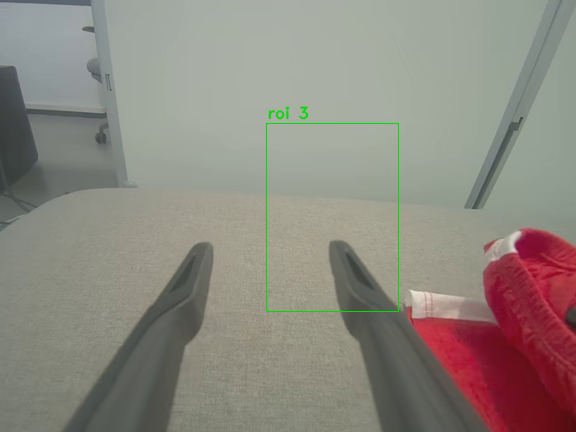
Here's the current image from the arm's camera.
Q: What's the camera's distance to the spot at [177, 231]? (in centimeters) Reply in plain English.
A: Estimated at 35.7cm.
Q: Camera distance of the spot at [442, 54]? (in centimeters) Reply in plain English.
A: The spot at [442, 54] sits about 71.3cm away.
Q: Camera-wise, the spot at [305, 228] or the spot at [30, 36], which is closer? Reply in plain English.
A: The spot at [305, 228] sits closer.
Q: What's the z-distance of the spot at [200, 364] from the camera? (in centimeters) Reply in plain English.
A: Its depth is about 20.8cm.
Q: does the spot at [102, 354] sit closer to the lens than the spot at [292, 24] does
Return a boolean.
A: true
